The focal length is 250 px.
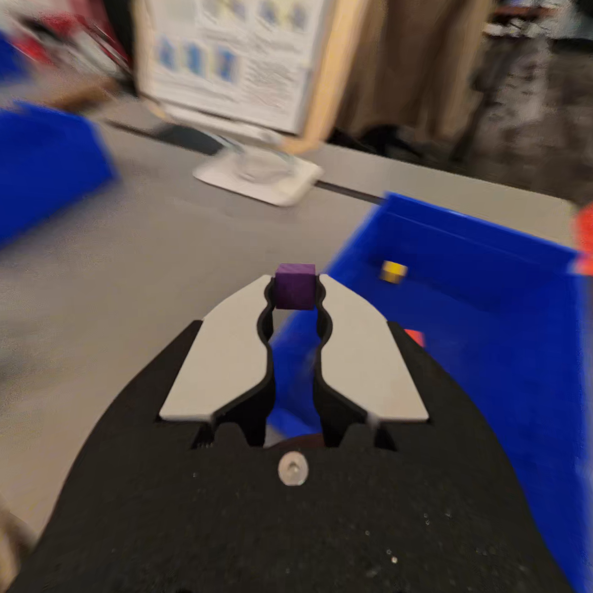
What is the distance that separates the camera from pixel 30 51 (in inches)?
33.74

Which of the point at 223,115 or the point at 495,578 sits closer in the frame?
the point at 495,578

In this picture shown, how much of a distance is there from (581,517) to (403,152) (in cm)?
235.8

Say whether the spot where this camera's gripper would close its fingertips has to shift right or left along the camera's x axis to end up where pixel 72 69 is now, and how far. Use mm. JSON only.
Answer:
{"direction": "left", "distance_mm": 732}

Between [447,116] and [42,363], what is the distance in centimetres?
183.6

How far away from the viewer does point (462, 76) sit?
3.969ft

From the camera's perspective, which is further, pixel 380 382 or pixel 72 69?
pixel 72 69

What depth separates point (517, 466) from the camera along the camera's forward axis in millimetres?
194

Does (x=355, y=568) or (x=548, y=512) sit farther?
(x=548, y=512)

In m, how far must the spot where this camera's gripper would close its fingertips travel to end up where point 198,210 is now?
0.40

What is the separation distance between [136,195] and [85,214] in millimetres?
93

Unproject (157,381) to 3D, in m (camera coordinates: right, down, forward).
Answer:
(-0.040, 0.024, 0.071)

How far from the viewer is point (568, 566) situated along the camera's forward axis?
5.34 inches

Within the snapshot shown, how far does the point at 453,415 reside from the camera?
63 millimetres

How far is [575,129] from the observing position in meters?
2.29

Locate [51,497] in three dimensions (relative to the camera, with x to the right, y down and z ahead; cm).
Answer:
(-21.8, 17.9, 22.1)

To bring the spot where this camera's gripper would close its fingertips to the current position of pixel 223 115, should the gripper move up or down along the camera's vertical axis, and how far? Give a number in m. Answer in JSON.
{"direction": "up", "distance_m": 0.262}

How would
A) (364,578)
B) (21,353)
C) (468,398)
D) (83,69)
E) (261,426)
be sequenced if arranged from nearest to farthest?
(364,578)
(468,398)
(261,426)
(21,353)
(83,69)

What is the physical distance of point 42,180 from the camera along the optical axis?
412 mm

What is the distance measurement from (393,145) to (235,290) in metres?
2.11

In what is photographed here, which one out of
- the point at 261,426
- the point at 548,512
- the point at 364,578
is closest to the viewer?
the point at 364,578

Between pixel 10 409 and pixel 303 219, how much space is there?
445 mm

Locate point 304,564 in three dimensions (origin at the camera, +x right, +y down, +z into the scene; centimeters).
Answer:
(0.1, 4.1, 3.8)

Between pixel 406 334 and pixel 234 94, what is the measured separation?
427 millimetres

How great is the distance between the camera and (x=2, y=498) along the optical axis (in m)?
0.22

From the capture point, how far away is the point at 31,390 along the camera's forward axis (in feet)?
0.90

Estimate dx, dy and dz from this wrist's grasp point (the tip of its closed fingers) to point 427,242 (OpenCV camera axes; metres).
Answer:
(0.175, -0.062, 0.188)
